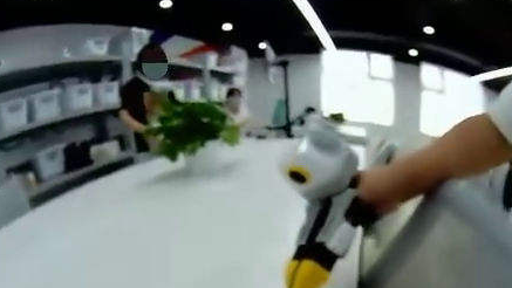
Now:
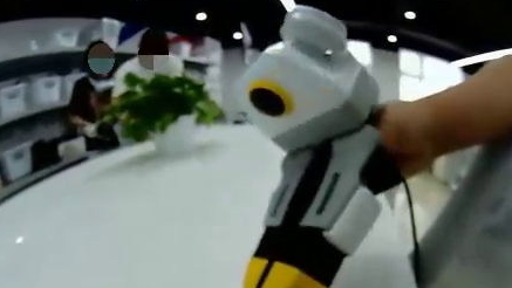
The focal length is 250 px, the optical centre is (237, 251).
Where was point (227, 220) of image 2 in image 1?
[239, 238]
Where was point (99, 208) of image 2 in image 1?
[144, 220]
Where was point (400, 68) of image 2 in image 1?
[421, 82]
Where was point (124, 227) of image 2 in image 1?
[167, 238]
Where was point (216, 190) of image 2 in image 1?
[234, 212]
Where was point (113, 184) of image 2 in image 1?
[152, 198]
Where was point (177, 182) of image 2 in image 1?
[205, 202]
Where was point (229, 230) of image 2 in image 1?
[239, 245]
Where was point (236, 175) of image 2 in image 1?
[250, 199]
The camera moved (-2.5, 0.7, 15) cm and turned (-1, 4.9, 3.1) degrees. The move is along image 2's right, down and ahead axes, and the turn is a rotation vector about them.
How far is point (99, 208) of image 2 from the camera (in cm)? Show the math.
Same point in image 1: (144, 220)
Lens distortion: too large to triangulate
Estimated depth ≈ 40.6 cm
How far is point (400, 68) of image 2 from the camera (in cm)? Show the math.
Same point in image 1: (421, 82)
Lens distortion: too large to triangulate
Estimated depth ≈ 292.6 cm
